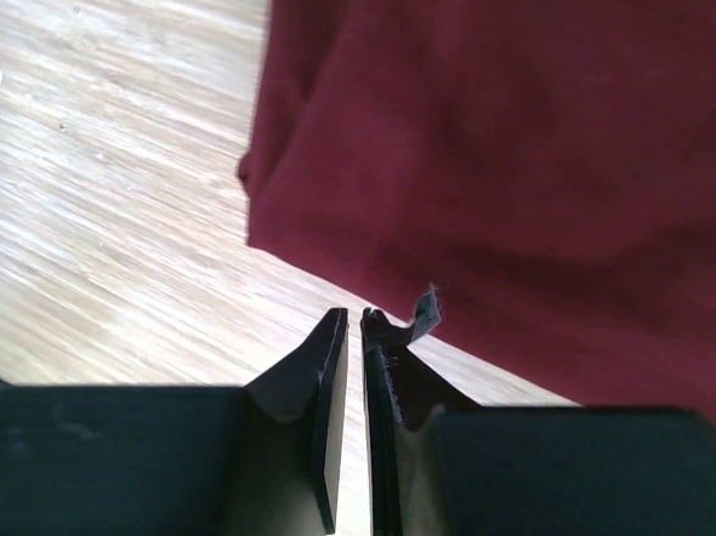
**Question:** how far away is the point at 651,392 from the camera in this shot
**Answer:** 6.1 inches

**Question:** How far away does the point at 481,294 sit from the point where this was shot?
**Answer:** 6.7 inches

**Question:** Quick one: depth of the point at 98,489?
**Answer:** 1.2 inches

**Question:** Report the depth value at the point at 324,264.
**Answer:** 7.5 inches

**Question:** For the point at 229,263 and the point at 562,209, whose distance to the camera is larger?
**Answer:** the point at 229,263

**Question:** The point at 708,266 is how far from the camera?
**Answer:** 5.4 inches

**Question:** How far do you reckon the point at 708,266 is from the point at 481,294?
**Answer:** 2.7 inches

